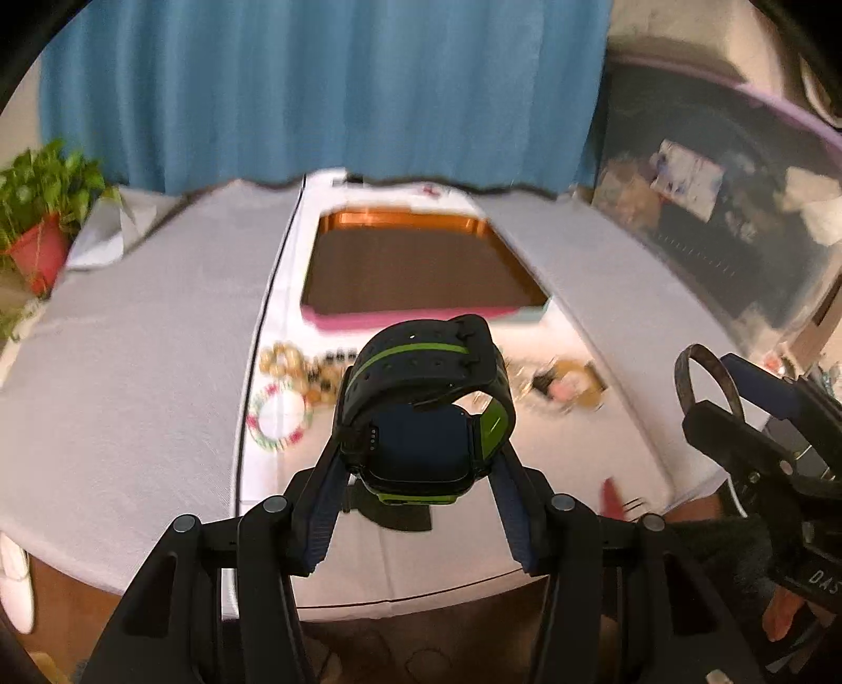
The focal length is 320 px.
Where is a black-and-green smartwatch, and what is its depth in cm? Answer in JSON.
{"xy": [413, 447], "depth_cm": 11.3}
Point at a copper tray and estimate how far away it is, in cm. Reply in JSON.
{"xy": [381, 264], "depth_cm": 36.8}
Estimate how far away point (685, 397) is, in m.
0.098
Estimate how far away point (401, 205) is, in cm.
50.8
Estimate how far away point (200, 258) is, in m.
0.357
